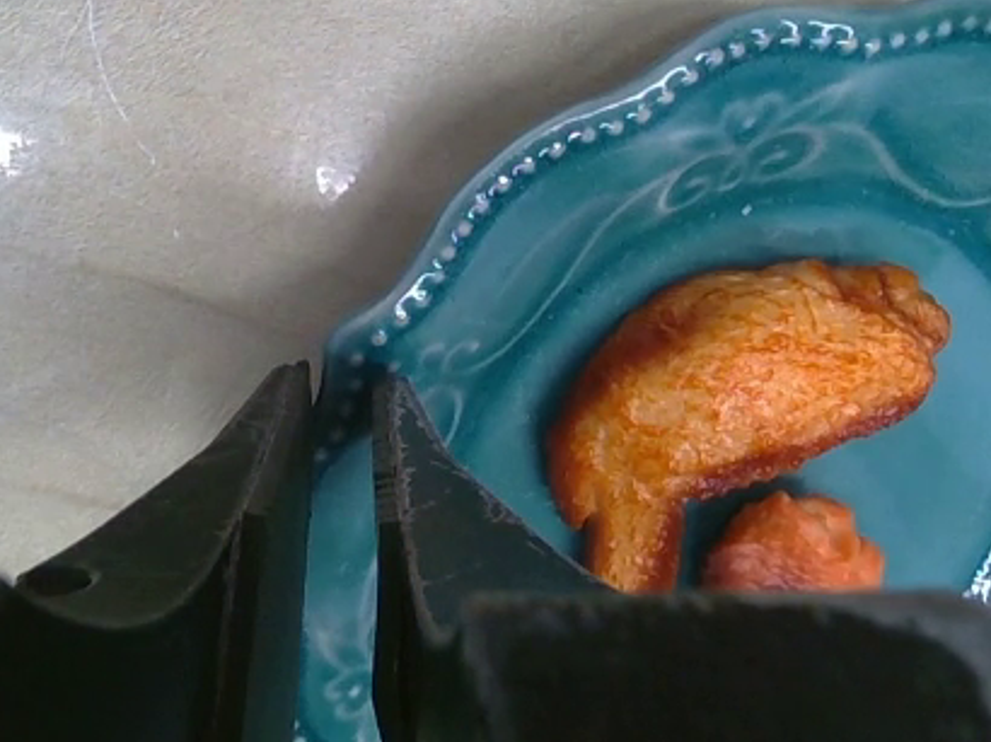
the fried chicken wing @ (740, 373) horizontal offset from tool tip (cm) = 6.6 to the right
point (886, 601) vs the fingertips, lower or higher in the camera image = lower
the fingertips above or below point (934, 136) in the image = below
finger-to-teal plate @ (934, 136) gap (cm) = 11.0
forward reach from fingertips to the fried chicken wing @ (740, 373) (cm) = 0.6
